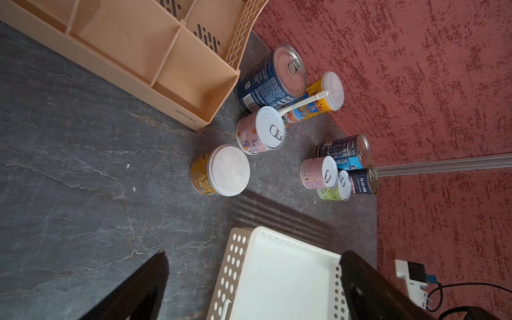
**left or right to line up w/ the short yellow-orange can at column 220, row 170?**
left

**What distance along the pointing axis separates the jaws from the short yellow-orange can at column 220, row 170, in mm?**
140

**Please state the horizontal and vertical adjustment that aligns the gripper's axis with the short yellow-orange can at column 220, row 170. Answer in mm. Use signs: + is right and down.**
(-43, 30)

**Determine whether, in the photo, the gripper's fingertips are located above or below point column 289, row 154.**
below

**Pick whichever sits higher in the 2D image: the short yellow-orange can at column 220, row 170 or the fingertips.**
the short yellow-orange can at column 220, row 170

